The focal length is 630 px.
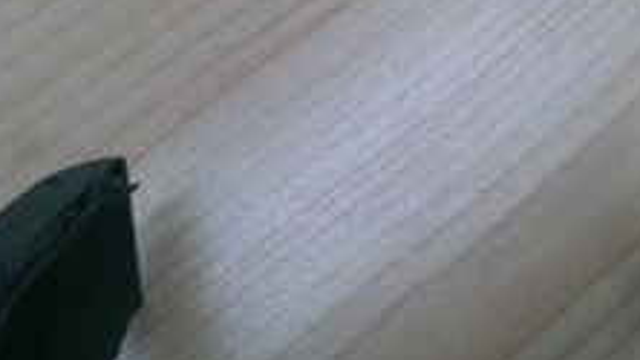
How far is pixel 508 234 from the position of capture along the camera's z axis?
10.5 centimetres

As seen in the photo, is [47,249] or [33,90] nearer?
[47,249]

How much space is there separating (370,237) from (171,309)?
3.5 cm

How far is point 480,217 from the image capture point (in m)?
0.11

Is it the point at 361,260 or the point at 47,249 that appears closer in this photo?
the point at 47,249

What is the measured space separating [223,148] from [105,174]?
33mm

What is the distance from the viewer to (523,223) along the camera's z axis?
106 mm

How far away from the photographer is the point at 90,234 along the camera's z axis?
0.253ft

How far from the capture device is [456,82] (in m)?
0.11

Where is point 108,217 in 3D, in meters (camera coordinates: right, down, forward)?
(-0.027, 0.005, 0.081)

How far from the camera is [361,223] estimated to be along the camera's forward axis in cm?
10.7

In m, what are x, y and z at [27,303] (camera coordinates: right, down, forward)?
(-0.029, 0.012, 0.064)

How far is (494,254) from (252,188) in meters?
0.04

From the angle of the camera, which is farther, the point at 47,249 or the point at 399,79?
the point at 399,79

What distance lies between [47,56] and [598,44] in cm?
10.4

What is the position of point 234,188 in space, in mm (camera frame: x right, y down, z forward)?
(-15, 1, 110)

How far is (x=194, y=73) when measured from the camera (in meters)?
0.12

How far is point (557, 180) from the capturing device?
0.11 metres

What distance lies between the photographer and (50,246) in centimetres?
6.9

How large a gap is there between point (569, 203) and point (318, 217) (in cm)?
4.3

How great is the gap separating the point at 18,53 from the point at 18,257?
6.9cm
